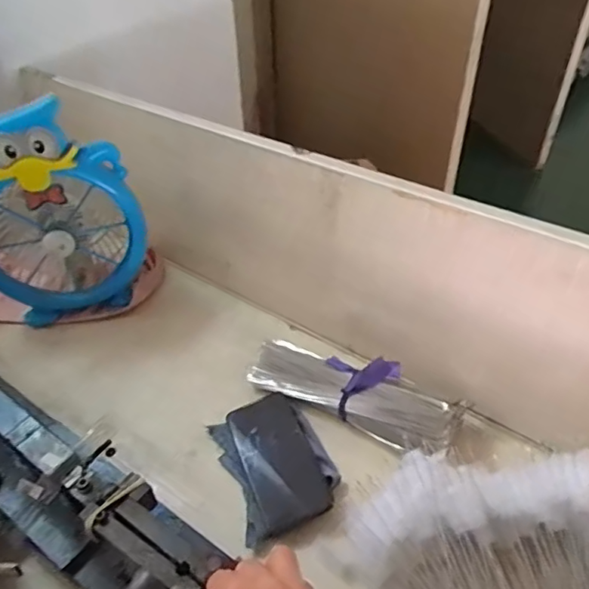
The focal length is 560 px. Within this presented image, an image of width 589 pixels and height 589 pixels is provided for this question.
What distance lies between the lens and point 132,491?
44.9cm

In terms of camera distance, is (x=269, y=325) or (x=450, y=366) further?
(x=269, y=325)

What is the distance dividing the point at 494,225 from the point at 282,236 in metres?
0.30

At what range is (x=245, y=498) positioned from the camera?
62.0 cm

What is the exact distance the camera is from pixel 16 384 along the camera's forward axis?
77.0 cm

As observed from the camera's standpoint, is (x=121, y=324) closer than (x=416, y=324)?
No

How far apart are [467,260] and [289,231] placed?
0.25 m

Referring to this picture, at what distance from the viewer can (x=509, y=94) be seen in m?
2.01

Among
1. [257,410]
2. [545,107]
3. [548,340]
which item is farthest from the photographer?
[545,107]

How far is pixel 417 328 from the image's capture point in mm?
653

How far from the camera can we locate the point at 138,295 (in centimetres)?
86.0

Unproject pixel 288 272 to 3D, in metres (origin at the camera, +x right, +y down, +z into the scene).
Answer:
(-0.008, -0.030, 0.766)

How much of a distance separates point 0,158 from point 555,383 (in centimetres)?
68.8

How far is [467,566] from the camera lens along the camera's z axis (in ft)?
1.70

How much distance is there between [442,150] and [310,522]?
1477 millimetres

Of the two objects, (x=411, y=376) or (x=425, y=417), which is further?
(x=411, y=376)

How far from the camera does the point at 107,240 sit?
2.931 ft

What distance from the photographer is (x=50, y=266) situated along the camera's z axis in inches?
32.18

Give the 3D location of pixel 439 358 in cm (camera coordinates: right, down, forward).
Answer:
(17.1, 7.5, 65.7)

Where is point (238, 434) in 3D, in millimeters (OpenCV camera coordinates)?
(-66, 168, 665)

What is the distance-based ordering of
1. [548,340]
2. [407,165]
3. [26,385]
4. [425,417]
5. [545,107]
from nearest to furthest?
[548,340], [425,417], [26,385], [407,165], [545,107]

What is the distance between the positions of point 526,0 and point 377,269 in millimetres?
1586

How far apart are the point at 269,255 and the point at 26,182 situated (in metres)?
0.33
